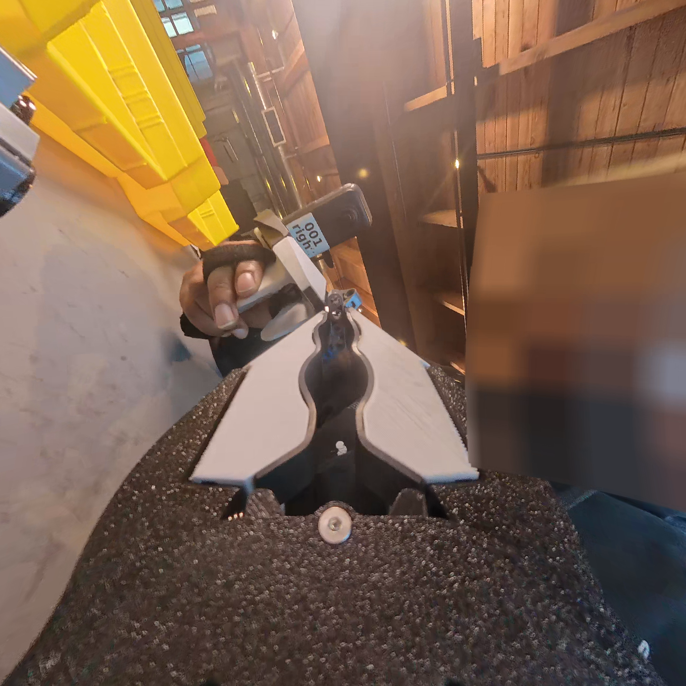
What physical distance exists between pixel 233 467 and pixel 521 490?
0.06 meters

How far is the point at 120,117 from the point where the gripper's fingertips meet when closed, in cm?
34.7

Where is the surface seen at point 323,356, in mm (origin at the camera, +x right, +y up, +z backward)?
(-10, -7, -144)

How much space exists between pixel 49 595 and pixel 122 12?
18.47 inches

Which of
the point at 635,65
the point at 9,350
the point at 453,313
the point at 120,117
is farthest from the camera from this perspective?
the point at 453,313

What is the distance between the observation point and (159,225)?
38.0 centimetres

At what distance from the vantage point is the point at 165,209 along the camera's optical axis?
34.1 centimetres

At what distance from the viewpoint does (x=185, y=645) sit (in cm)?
3.9

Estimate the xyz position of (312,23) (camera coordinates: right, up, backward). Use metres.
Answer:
(-0.318, 3.374, -3.035)

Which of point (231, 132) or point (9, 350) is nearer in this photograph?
point (9, 350)

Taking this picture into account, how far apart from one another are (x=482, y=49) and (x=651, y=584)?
3673mm

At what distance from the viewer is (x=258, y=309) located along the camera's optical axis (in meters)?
0.25

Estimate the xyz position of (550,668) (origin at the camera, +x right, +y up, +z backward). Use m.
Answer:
(0.027, -0.043, -0.038)

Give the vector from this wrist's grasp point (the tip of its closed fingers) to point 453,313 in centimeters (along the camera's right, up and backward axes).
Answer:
(174.3, 45.6, -438.5)

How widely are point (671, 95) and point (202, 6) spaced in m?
5.51

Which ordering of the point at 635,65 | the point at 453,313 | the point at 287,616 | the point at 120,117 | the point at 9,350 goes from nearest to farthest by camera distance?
the point at 287,616 → the point at 9,350 → the point at 120,117 → the point at 635,65 → the point at 453,313

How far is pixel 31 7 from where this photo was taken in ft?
0.44

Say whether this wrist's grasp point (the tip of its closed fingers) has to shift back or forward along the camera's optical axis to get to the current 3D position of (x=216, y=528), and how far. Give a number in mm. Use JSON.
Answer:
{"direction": "back", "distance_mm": 101}

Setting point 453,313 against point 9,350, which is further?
point 453,313

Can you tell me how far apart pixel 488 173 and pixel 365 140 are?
61.29 inches

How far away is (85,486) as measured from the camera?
0.11 m

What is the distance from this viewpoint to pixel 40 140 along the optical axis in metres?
0.20

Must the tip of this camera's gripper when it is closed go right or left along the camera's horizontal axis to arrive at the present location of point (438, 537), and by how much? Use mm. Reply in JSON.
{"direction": "right", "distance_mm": 17}

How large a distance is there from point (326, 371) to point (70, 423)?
328 mm

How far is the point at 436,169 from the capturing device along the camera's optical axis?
340.6 centimetres

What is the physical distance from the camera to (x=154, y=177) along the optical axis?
0.30 meters
